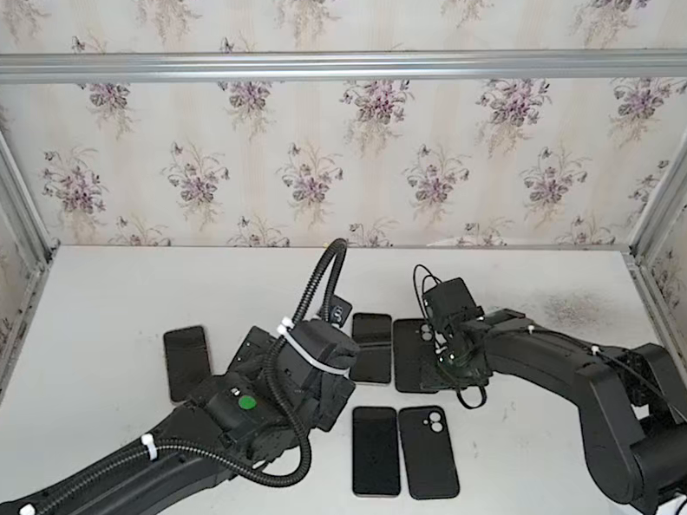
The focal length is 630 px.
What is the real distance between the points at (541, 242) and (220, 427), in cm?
95.1
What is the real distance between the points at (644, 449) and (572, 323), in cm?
60.4
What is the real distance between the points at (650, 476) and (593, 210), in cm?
80.9
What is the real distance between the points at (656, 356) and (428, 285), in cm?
61.6
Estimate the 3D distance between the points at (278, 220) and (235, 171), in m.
0.130
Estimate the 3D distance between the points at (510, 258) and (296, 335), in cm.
79.0
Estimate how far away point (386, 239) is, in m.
1.278
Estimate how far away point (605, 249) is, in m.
1.286
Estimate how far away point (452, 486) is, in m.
0.923
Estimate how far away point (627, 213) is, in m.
1.248
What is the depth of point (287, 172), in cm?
118.3
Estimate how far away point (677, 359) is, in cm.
111.4
